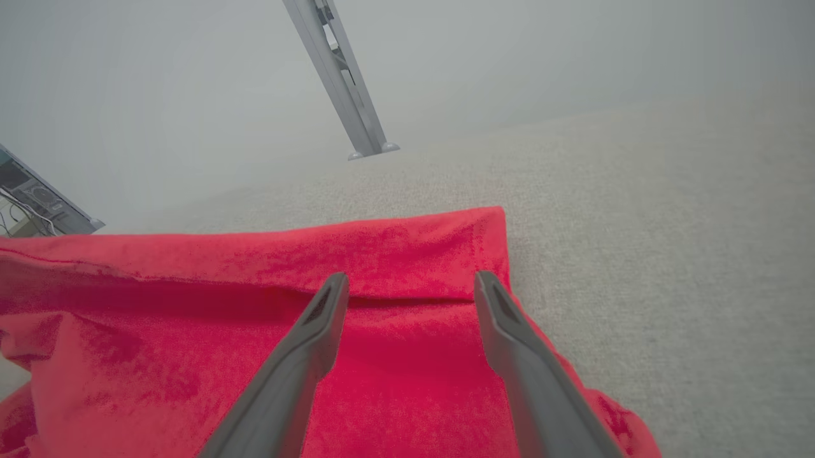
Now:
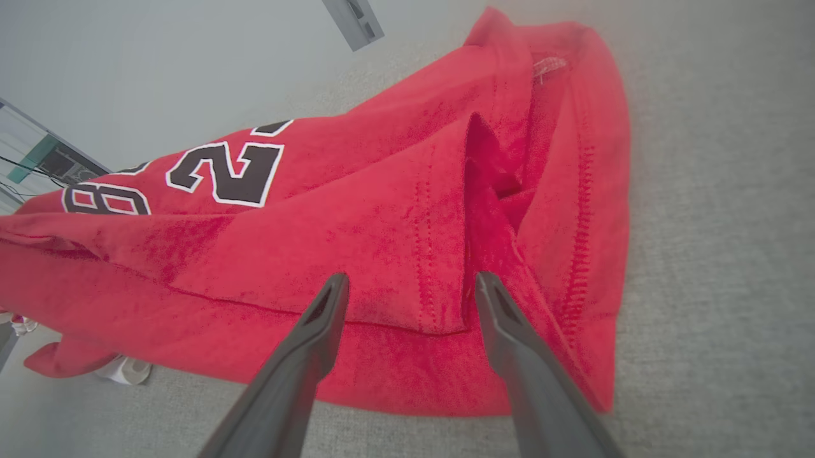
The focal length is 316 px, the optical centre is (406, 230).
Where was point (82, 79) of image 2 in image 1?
[57, 111]
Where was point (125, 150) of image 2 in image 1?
[87, 185]
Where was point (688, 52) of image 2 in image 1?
[708, 320]
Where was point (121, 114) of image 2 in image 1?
[92, 152]
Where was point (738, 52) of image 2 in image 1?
[758, 337]
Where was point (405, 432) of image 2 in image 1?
out of view
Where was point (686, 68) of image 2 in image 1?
[707, 344]
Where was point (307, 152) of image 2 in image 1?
hidden
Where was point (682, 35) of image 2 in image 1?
[699, 292]
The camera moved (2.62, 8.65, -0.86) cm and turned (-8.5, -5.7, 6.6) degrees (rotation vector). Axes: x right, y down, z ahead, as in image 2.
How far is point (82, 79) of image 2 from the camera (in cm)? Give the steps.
Same point in image 1: (57, 111)
Lens distortion: too large to triangulate
Estimated depth ~ 74.3 cm
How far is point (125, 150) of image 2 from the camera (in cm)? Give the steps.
Same point in image 1: (87, 185)
Lens distortion: too large to triangulate
Estimated depth ~ 93.5 cm
